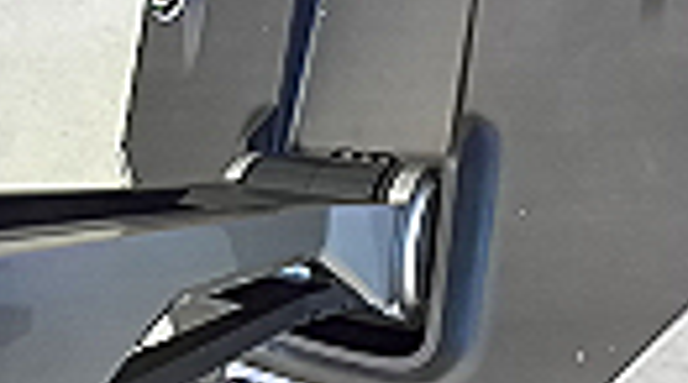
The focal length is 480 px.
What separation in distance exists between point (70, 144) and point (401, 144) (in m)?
0.826

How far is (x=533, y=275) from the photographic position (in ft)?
1.219

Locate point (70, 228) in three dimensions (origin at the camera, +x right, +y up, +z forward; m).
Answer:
(-0.090, -0.012, 0.155)

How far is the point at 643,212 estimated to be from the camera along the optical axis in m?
0.349

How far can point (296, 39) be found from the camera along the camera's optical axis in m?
0.510

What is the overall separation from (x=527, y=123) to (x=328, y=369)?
0.923 feet

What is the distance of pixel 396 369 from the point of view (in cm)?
40.7

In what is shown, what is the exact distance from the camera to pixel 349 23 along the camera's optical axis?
0.513 meters

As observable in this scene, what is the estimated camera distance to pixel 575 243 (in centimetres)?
36.4

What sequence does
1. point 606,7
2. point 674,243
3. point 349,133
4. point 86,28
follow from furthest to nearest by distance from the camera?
1. point 86,28
2. point 349,133
3. point 606,7
4. point 674,243

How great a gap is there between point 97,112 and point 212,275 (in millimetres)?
929

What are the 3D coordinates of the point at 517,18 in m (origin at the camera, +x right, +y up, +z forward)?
(0.144, 0.145, 0.396)

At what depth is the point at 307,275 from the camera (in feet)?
0.978

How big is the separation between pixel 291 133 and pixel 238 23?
0.138 m

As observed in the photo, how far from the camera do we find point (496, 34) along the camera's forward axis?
0.401 meters

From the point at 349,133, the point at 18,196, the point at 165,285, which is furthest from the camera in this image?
the point at 349,133

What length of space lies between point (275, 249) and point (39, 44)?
1.111m

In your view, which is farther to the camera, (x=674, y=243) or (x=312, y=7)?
(x=312, y=7)

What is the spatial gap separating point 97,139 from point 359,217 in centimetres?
85.4

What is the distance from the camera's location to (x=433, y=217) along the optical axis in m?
0.359

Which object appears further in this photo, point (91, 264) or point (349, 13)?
point (349, 13)

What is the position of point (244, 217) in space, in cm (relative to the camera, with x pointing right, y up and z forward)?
(-4.4, -1.2, 20.9)

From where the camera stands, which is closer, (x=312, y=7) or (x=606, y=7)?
(x=606, y=7)
